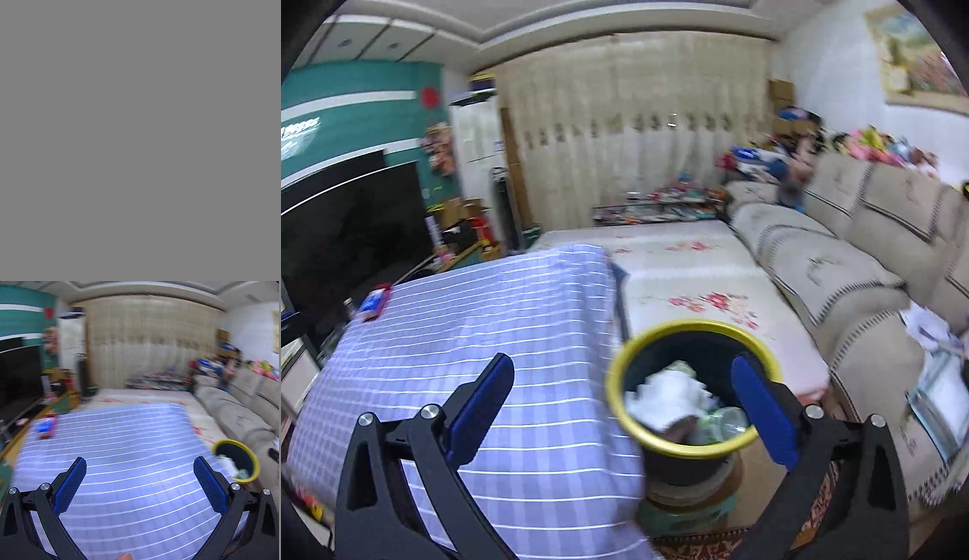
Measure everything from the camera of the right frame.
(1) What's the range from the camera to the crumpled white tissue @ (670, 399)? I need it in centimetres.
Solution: It's roughly 32.0 centimetres from the lens.
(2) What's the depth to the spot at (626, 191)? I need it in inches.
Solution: It's about 112.7 inches away.
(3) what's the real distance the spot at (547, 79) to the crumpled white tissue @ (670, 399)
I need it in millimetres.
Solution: Around 3177 millimetres, point to point.
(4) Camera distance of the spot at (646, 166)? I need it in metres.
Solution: I'd estimate 2.712 metres.
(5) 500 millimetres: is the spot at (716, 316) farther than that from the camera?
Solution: Yep.
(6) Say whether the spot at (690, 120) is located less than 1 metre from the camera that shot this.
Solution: Nope.
